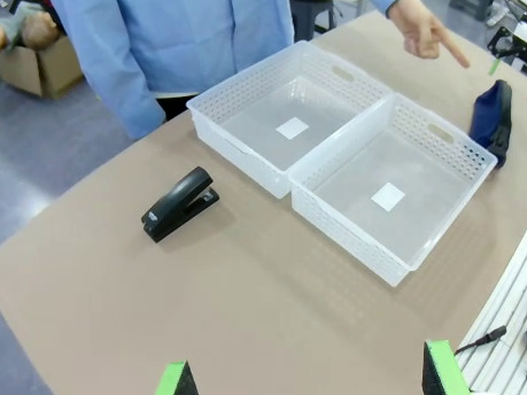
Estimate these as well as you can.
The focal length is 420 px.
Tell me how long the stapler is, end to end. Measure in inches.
Best guess, 4.6 in.
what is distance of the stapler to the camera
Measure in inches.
Close to 22.1 in.
